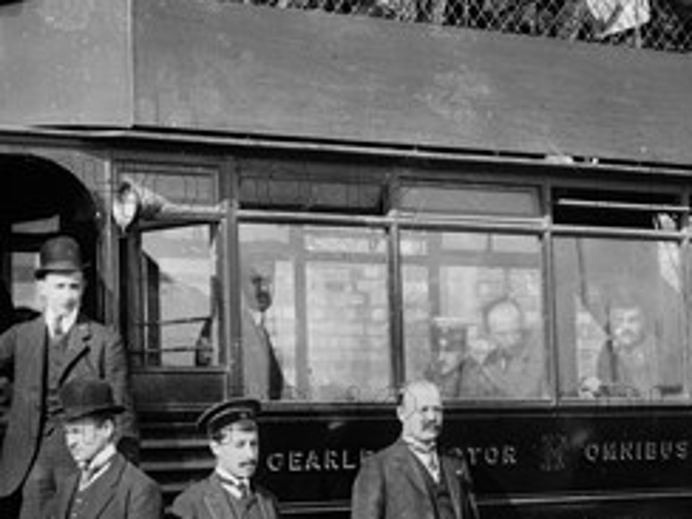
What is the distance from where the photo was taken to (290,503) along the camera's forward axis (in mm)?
8639

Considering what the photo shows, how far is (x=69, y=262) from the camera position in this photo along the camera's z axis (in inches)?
316

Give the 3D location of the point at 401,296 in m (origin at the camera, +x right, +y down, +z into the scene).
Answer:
(0.24, 0.16, 9.01)

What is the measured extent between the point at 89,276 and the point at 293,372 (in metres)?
0.99

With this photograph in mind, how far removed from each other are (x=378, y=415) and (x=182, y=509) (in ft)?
4.11

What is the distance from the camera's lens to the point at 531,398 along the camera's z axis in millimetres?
9435

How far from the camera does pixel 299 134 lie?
882 cm

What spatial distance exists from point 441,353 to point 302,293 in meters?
0.78

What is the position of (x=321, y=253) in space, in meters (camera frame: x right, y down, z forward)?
(-0.10, -0.02, 8.81)

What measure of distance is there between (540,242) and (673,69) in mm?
1288

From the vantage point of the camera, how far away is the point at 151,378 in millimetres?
8313

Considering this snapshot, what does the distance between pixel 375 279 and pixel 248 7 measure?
129 cm

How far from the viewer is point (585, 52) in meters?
9.87

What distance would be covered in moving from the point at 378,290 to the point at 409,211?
397mm

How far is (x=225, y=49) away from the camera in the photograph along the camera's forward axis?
28.4ft

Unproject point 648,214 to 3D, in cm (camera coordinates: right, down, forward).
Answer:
(144, -22, 994)

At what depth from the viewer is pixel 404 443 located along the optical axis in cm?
855

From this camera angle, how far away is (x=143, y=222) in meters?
8.30
